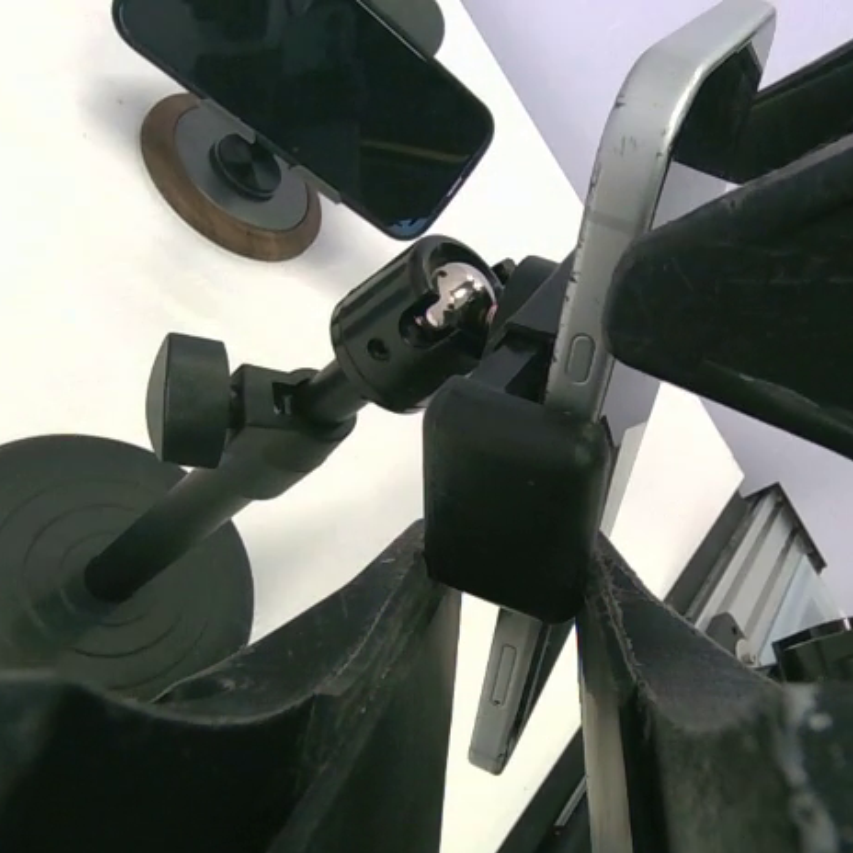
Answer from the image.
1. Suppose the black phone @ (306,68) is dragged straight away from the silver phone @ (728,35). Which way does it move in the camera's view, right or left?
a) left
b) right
a
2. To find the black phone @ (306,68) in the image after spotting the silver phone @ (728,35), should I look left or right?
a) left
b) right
a
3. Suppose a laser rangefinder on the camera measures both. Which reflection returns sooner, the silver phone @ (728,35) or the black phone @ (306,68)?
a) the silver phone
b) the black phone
a
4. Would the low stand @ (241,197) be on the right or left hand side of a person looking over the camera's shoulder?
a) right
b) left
b
